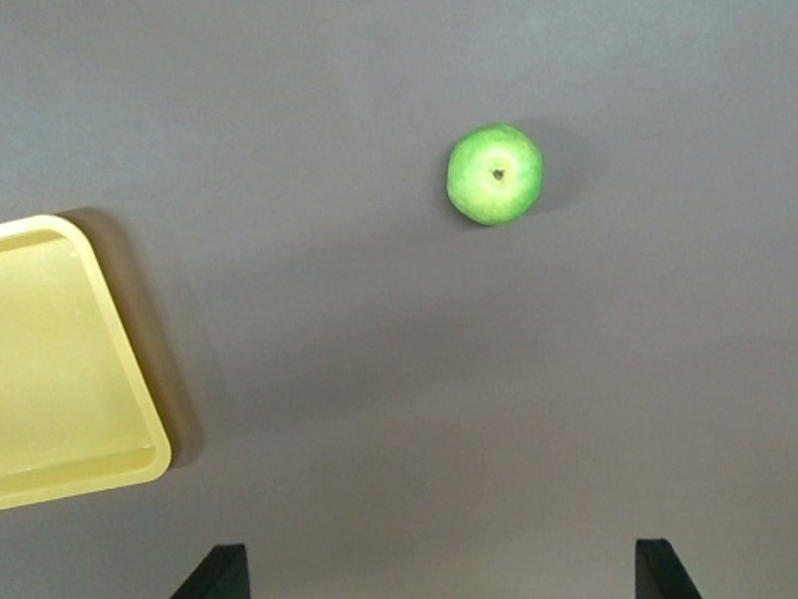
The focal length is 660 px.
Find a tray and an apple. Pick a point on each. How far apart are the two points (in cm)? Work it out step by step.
Tray: pixel (46, 406), depth ~ 63.9 cm
Apple: pixel (494, 167), depth ~ 48.6 cm
Difference across the image ~ 48.1 cm
Depth difference = 63.9 - 48.6 = 15.3 cm
Straight-line distance = sqrt(difference across the image**2 + depth difference**2) = sqrt(48.1**2 + 15.3**2) = 50.5 cm
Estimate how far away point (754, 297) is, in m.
0.581
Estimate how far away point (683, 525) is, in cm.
65.3
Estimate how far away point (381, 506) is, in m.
0.662
